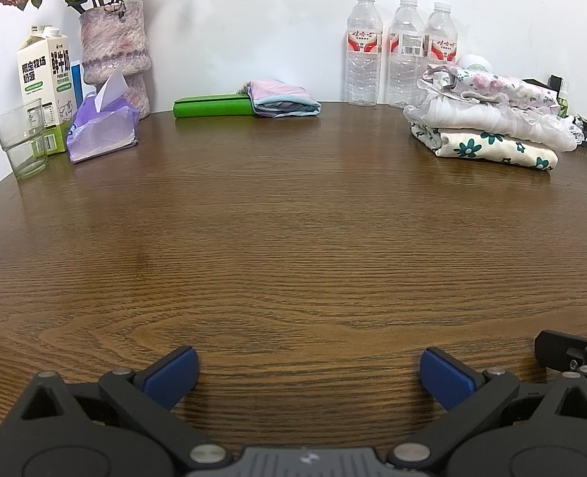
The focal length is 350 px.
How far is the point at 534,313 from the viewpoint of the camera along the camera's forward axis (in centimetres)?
17.6

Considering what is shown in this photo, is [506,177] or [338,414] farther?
[506,177]

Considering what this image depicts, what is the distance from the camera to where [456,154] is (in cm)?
38.4

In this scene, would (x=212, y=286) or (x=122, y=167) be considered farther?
(x=122, y=167)

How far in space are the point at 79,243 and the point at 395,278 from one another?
0.809ft

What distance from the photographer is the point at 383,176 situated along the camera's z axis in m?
0.34

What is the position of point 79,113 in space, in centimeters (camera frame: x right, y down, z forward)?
(-33.5, -20.2, 44.9)

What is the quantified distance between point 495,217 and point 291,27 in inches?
21.11

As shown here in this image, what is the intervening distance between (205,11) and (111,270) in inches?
23.29

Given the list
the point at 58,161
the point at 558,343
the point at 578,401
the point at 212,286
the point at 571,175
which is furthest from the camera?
the point at 58,161

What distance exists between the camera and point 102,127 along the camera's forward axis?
1.380 feet

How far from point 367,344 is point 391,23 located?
63.1cm

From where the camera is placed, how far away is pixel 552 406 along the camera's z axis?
0.200 feet

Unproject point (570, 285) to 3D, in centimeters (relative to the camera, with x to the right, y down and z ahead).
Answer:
(20.2, 3.0, 19.5)

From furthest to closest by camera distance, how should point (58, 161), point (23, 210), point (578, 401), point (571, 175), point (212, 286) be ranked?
point (58, 161)
point (571, 175)
point (23, 210)
point (212, 286)
point (578, 401)

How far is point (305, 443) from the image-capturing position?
4.84 inches

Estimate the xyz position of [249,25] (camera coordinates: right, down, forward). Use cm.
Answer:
(-9.0, -41.9, 59.0)

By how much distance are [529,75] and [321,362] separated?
2.615 ft

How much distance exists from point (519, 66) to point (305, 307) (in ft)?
2.47

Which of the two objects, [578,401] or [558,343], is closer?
[578,401]

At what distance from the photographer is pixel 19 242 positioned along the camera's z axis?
26.1 centimetres

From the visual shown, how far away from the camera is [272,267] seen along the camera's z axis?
0.724ft

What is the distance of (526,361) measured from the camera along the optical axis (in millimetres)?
147
